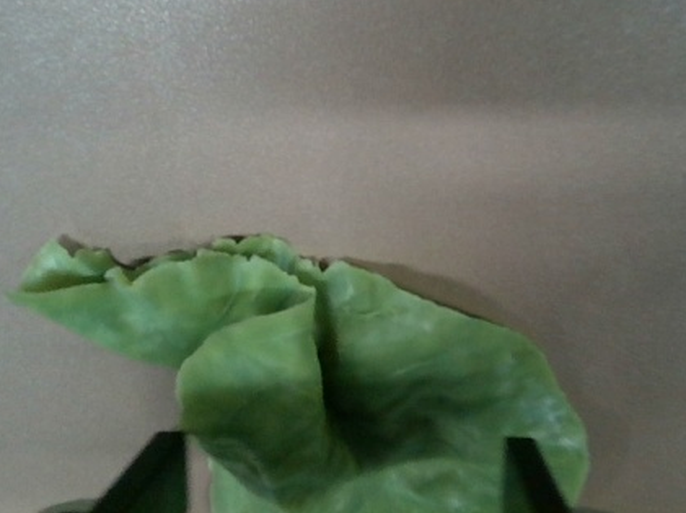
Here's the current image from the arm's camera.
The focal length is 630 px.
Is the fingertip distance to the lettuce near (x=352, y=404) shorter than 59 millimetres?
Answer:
Yes
